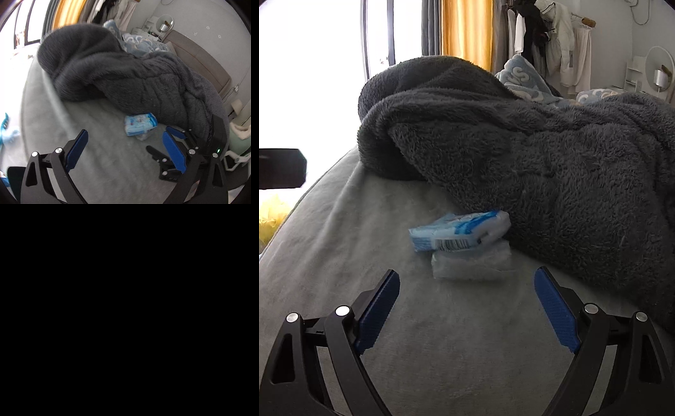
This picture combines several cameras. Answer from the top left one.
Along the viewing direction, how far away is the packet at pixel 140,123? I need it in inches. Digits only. 8.4
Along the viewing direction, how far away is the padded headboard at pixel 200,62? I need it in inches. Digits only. 45.2
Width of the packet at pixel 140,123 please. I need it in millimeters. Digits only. 73
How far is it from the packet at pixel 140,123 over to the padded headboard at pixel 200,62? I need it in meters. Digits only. 1.737
